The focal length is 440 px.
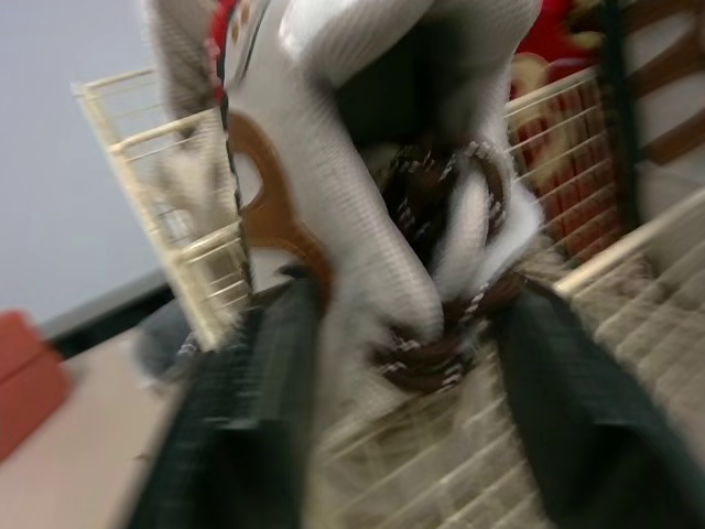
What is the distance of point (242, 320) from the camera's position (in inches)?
3.50

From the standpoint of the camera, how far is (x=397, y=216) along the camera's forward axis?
0.272ft

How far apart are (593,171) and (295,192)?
189mm

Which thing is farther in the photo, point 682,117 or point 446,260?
point 682,117

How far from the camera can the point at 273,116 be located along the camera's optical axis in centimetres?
8.4

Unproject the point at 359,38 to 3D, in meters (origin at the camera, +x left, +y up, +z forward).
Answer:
(0.000, 0.034, 0.066)

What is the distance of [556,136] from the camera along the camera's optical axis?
0.22 m

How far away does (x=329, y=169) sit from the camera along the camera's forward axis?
0.08m

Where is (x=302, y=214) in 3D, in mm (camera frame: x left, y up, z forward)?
(12, 9, 88)

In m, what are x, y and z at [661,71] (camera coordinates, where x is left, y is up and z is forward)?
(-0.119, 0.074, 0.172)

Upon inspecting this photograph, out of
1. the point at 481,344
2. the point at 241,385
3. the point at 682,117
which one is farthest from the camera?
the point at 682,117

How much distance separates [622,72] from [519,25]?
5.76 inches

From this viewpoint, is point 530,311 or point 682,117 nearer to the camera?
point 530,311

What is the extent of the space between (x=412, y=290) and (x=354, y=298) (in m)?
0.01

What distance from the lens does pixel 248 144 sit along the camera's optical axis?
94mm

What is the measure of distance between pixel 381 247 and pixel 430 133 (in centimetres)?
3.2

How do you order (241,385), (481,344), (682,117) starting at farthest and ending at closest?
(682,117), (481,344), (241,385)

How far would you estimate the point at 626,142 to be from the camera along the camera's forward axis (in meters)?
0.20

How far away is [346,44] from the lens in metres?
0.07

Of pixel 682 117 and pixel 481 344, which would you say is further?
pixel 682 117

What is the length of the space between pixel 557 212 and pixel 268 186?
192 mm

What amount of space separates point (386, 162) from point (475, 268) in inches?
1.14

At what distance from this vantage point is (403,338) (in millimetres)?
80
